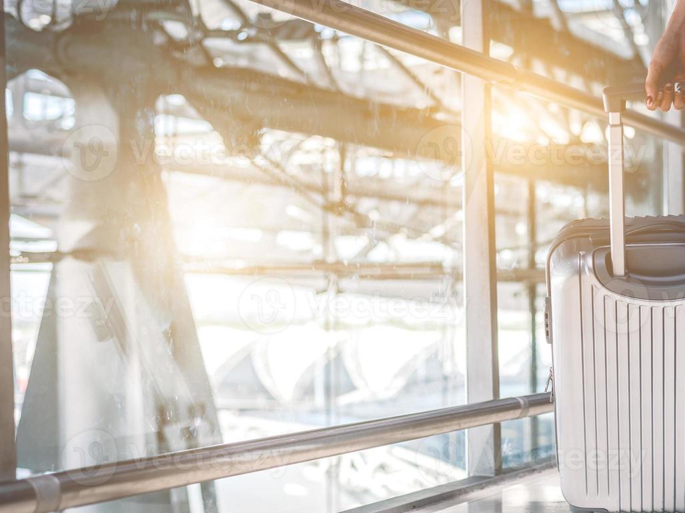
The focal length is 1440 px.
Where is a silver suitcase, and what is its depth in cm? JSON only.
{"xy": [659, 352], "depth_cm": 256.3}
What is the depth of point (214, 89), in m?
3.046
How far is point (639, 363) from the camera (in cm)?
257.6
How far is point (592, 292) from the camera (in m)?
2.580
